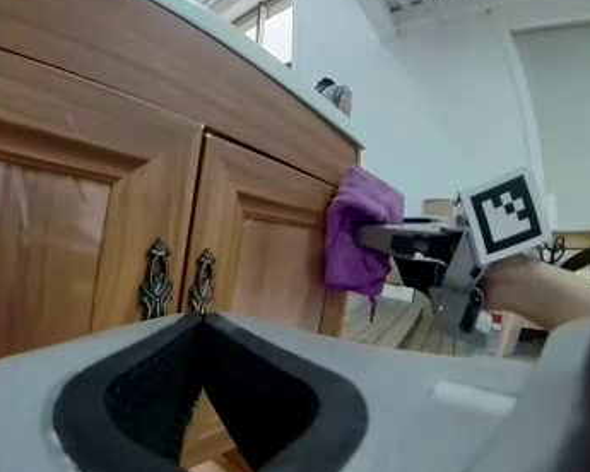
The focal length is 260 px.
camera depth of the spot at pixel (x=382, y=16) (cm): 202.5
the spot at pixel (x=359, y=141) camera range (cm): 37.9
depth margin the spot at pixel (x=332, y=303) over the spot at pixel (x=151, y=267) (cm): 23.7
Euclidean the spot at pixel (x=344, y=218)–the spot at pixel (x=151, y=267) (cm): 23.0
